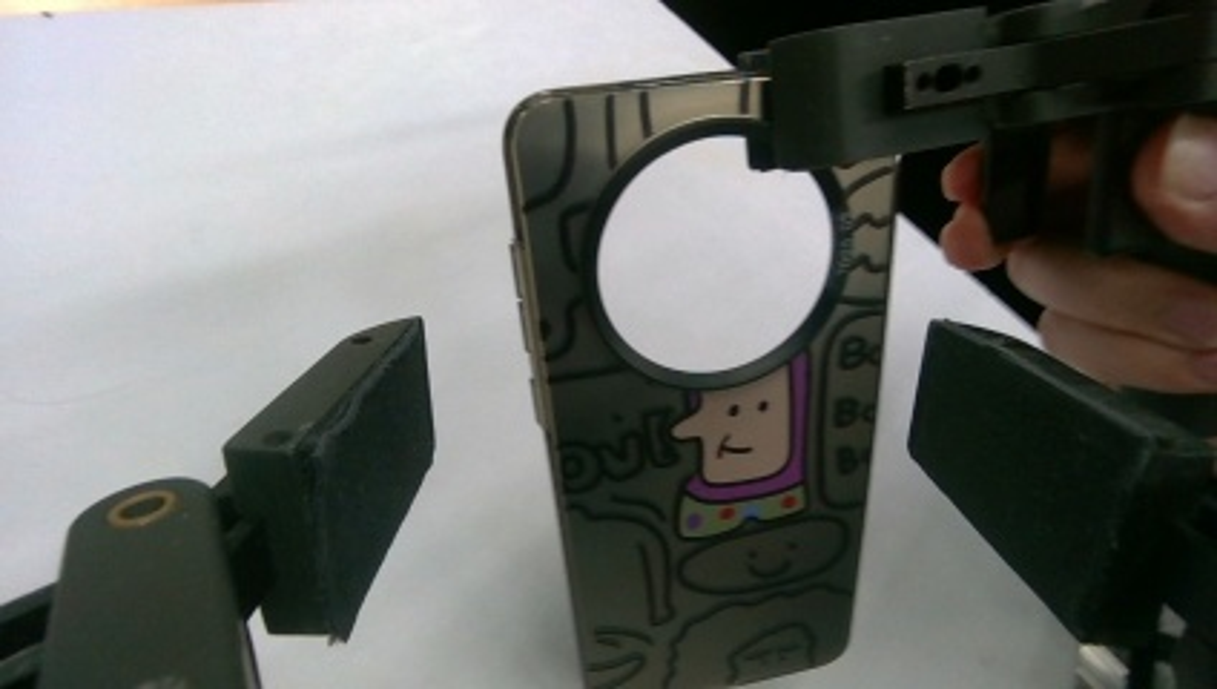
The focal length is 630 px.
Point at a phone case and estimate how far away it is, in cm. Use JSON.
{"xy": [713, 544], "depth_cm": 15.4}
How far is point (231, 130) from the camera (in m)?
0.265
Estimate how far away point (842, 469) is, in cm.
15.2
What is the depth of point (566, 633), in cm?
20.2
